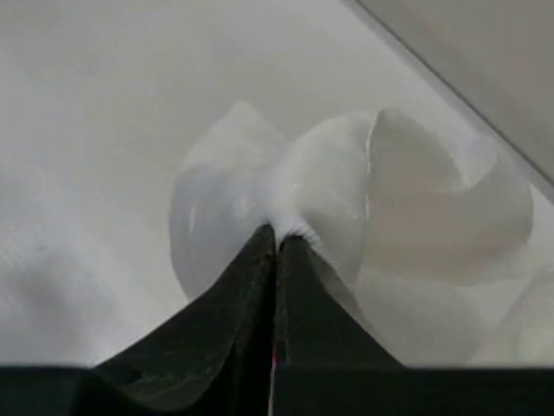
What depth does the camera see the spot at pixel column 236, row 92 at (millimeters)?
750 mm

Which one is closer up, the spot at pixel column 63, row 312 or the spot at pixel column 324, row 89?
The spot at pixel column 63, row 312

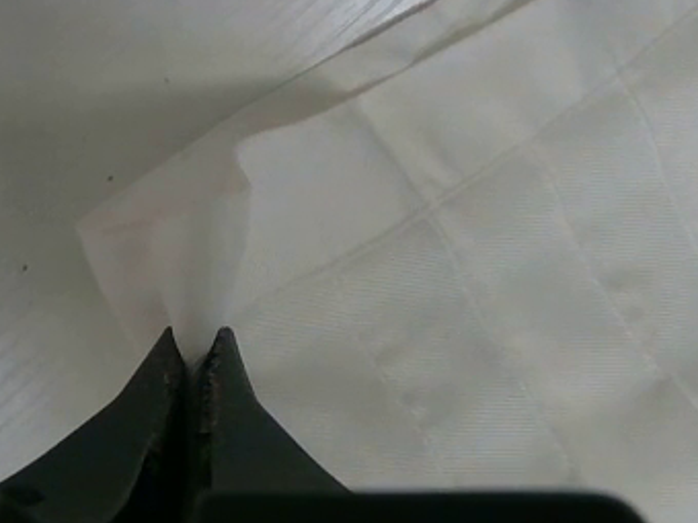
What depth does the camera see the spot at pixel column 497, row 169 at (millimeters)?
230 mm

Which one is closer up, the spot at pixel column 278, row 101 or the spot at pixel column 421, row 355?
The spot at pixel column 278, row 101

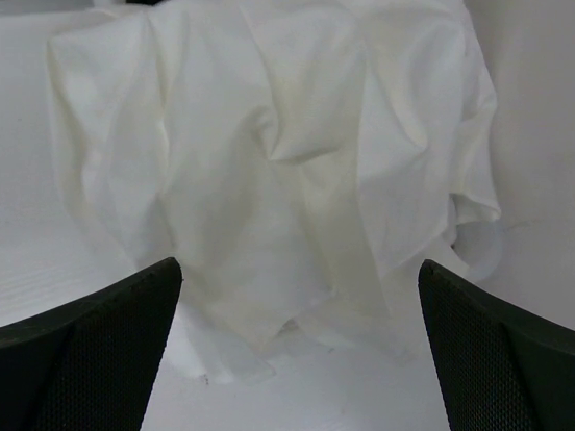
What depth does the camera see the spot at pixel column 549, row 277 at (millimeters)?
308 mm

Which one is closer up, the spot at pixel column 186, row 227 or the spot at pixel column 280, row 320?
The spot at pixel column 186, row 227

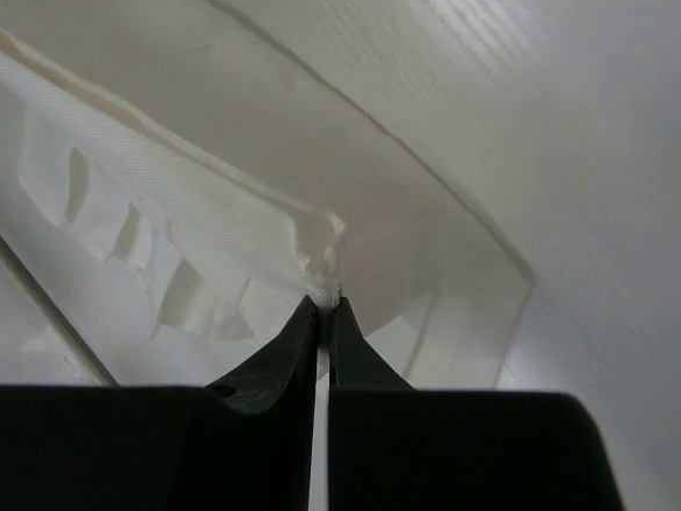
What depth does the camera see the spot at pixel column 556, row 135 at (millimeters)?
210 mm

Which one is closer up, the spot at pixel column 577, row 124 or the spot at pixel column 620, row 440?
The spot at pixel column 577, row 124

